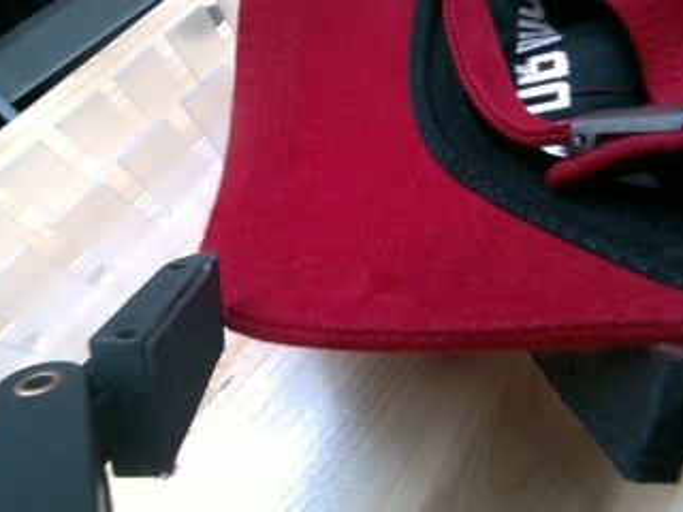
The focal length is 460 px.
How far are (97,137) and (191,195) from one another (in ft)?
0.220

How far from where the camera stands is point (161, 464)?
0.075 m

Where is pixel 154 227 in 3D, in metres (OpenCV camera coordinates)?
(-0.089, -0.014, 0.217)

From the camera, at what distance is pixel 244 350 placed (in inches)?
7.99

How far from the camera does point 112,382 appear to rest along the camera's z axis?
0.071 metres

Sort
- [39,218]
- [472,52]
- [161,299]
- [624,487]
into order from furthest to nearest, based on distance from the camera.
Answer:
[39,218], [472,52], [624,487], [161,299]

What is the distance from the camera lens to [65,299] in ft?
0.647

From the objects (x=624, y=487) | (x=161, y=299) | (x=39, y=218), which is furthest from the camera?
(x=39, y=218)

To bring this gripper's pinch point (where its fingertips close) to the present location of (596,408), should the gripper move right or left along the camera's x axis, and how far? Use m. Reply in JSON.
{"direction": "right", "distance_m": 0.041}

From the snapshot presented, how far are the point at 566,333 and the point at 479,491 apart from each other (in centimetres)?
9.4

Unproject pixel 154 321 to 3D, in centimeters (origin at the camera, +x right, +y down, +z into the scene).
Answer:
(-3.0, 1.1, 7.4)

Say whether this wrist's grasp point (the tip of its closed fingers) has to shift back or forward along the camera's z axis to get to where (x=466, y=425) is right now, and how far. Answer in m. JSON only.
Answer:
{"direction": "forward", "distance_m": 0.050}

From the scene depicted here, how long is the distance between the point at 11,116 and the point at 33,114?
3.966ft

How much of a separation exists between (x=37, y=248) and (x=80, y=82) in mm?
284

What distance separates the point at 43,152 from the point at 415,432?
0.218 metres

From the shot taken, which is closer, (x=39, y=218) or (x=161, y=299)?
(x=161, y=299)

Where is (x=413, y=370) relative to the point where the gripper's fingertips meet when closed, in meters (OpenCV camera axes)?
(0.020, 0.038, 0.066)

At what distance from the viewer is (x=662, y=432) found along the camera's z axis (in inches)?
2.88

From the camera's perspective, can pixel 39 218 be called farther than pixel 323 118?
Yes

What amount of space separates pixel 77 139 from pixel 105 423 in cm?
21.3

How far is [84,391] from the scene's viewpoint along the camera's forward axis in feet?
0.213

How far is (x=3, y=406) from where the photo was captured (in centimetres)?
6.2

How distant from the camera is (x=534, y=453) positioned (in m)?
0.152

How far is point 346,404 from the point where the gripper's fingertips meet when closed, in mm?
83

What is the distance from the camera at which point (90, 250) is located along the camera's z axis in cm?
19.7

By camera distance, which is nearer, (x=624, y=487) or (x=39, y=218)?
(x=624, y=487)

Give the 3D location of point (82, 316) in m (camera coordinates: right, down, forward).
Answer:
(-0.119, 0.028, 0.207)
